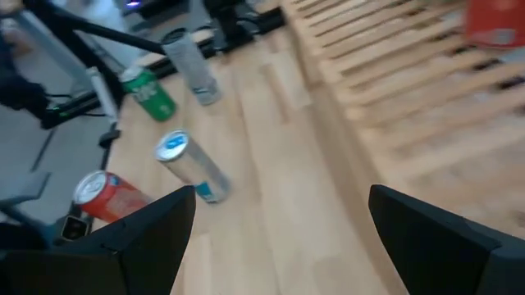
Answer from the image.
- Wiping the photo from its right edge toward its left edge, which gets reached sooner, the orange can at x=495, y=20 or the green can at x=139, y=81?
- the orange can
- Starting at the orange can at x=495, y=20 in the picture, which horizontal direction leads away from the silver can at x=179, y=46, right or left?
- right
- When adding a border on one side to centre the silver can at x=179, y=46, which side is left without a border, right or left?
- right
